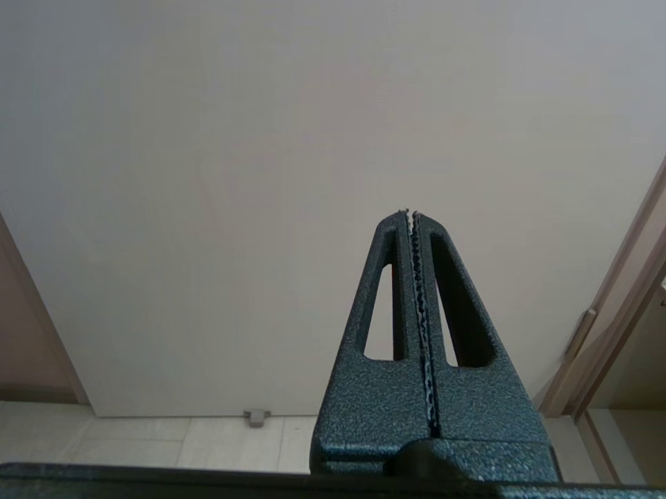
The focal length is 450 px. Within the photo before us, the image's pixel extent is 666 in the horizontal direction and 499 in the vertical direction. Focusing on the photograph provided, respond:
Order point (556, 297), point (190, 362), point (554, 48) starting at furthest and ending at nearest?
1. point (190, 362)
2. point (556, 297)
3. point (554, 48)

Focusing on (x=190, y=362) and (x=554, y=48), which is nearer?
(x=554, y=48)

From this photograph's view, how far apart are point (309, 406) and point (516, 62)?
0.74 m

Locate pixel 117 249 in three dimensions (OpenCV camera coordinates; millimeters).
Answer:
(-324, 1, 702)

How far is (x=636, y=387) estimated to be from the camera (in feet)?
2.73

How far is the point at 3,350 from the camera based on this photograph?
0.92 meters

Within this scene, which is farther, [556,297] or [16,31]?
[556,297]

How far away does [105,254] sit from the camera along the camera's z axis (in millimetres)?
709

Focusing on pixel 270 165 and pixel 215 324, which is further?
pixel 215 324

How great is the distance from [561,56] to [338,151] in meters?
0.29

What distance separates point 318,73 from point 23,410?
0.94m

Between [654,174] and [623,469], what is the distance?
0.57 meters

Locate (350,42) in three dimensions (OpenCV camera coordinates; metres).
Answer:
(0.021, -0.234, 0.507)

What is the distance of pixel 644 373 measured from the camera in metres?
0.80

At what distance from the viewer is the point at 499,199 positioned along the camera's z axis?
62.3 cm

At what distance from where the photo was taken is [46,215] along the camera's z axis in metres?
0.67

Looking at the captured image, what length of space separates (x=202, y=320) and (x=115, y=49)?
43.9 cm

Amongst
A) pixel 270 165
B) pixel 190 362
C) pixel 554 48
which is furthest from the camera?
pixel 190 362

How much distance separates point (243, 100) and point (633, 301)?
0.68 metres

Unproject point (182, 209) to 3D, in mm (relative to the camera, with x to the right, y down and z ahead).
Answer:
(-213, -56, 654)

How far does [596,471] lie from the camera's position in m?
0.86

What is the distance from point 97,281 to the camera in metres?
0.74

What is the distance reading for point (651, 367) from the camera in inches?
31.14
